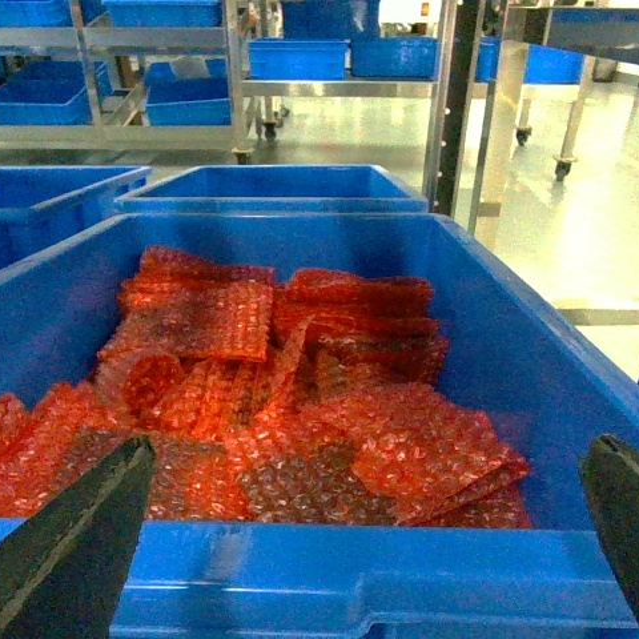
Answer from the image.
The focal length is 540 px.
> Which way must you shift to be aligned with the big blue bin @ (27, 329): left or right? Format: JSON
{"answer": "left"}
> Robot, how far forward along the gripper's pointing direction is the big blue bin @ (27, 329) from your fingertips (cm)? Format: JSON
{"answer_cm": 23.8}
